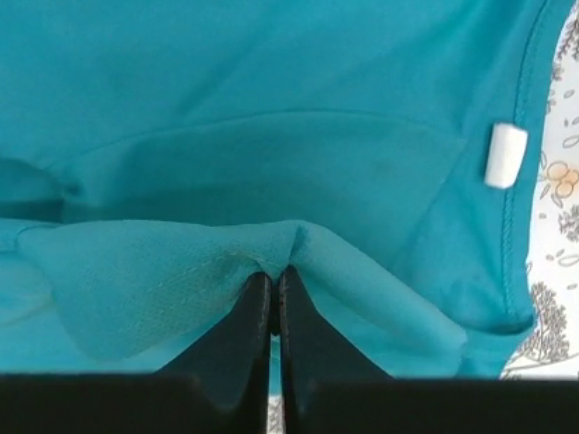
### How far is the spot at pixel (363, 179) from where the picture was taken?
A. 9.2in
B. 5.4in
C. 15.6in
A

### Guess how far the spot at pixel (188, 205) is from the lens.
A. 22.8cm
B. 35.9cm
A

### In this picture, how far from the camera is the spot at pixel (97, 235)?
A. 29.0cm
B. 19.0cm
B

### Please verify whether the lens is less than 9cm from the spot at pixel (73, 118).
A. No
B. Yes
A

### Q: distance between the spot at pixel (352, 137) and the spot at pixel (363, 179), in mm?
18mm

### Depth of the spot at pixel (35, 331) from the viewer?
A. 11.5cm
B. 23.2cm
B

